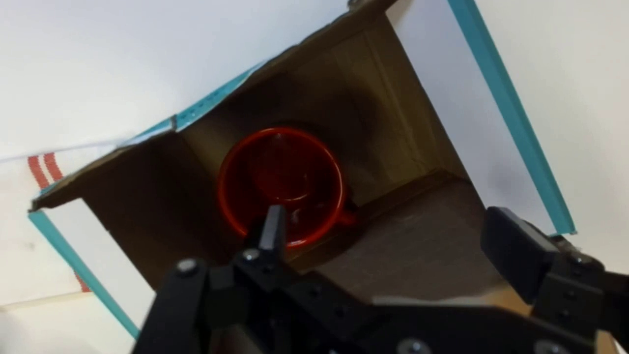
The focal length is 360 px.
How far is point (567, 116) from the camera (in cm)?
34.4
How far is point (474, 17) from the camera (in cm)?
16.5
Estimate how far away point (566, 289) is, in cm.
9.4
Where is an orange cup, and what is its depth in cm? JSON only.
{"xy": [282, 184], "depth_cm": 35.0}
